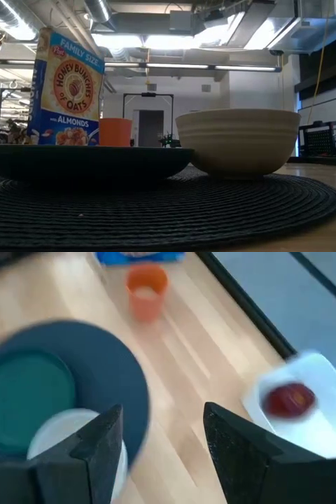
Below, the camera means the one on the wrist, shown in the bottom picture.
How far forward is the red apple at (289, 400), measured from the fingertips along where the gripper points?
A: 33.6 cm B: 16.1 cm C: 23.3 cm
C
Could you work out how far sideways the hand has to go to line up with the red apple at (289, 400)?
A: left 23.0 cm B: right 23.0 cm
B
